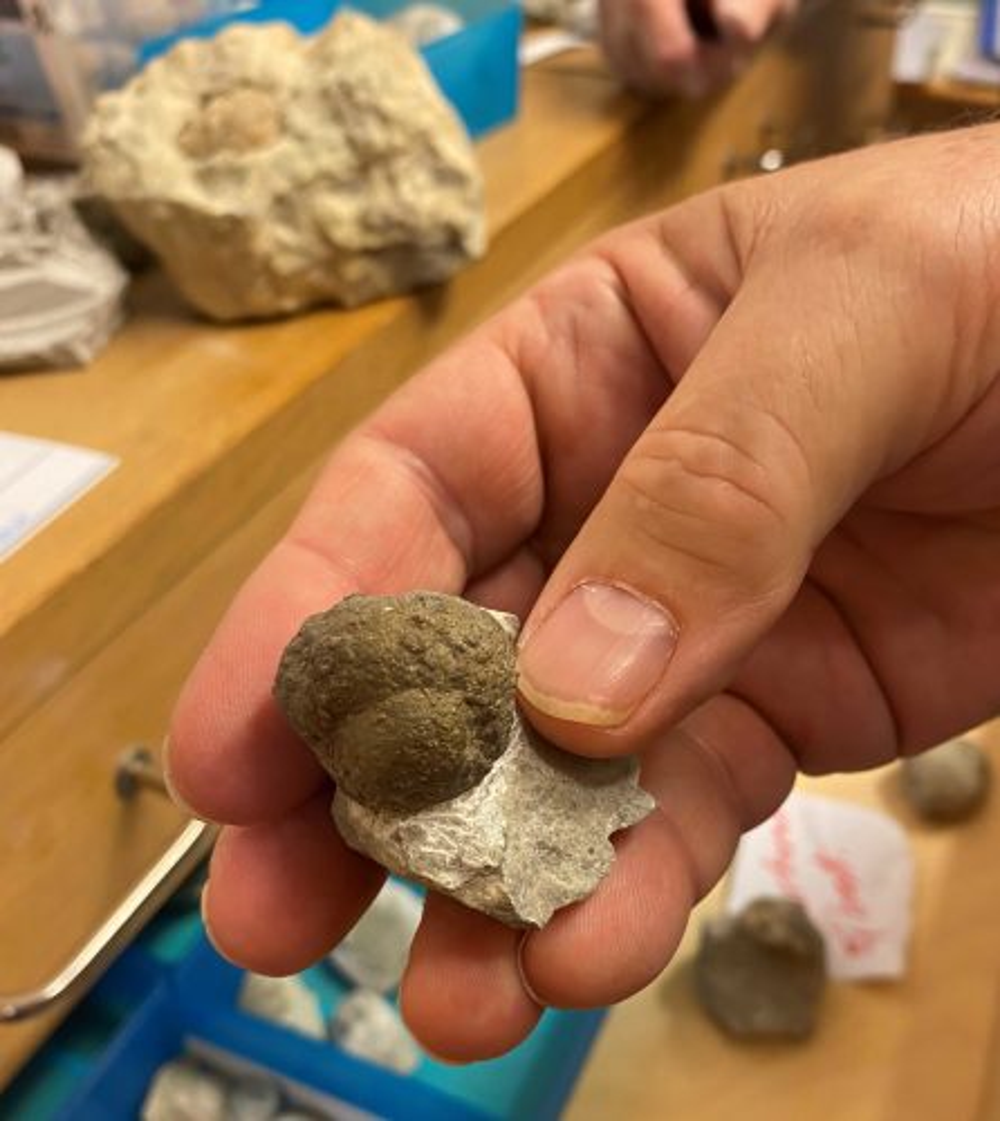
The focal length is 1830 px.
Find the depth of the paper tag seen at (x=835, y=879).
18 in
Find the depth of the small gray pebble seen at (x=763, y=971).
16 in
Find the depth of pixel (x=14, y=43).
17 in
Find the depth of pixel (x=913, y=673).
14 in
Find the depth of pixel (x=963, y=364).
12 in
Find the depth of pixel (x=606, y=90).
22 in
